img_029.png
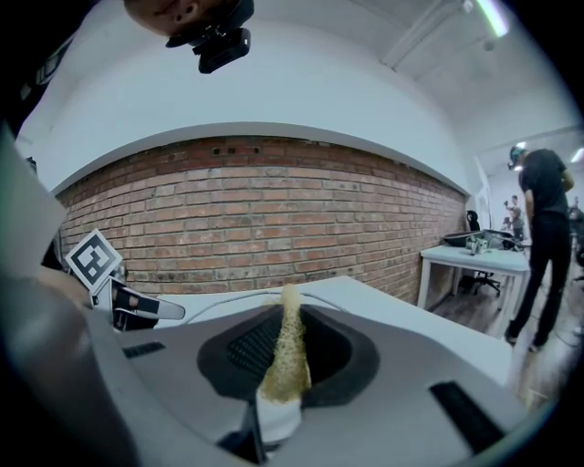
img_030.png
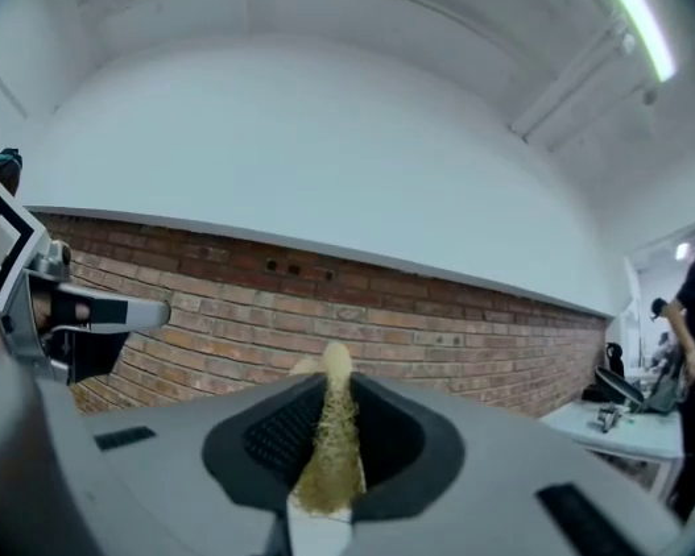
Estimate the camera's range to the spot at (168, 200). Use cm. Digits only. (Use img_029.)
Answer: 50.4
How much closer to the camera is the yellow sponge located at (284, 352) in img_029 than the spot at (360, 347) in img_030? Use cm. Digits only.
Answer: 55.6
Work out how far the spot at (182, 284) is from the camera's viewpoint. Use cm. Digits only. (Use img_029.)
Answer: 52.4
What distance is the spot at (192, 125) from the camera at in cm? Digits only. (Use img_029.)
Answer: 39.9
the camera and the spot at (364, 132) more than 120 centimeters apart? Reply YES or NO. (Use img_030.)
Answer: NO
